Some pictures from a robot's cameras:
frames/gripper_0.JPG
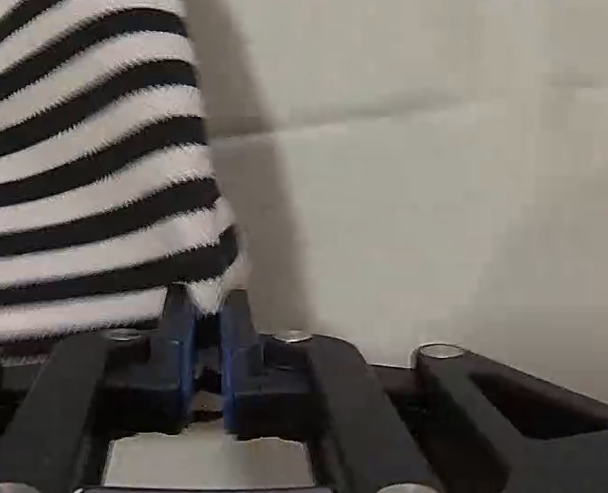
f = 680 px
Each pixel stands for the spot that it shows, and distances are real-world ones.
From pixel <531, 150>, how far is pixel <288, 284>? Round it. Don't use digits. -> nine centimetres
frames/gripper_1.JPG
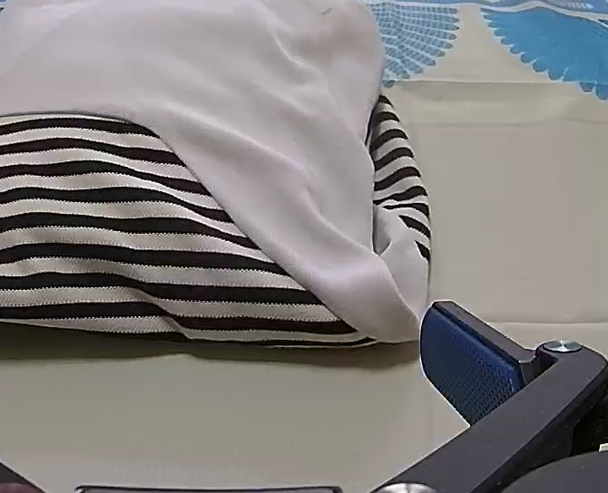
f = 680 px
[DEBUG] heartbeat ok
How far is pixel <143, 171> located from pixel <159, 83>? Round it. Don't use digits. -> six centimetres
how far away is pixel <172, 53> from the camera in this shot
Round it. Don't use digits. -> thirty-seven centimetres
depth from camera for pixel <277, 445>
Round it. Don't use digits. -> thirty centimetres
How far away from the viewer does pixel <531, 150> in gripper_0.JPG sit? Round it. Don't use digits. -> twenty-one centimetres
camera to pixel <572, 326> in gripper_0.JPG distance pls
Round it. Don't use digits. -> twenty centimetres
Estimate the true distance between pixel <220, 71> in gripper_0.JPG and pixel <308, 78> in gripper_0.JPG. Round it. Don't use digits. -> three centimetres
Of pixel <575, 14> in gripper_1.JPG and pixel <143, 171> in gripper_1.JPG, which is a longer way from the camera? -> pixel <575, 14> in gripper_1.JPG
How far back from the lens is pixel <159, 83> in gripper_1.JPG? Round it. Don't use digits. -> thirty-six centimetres
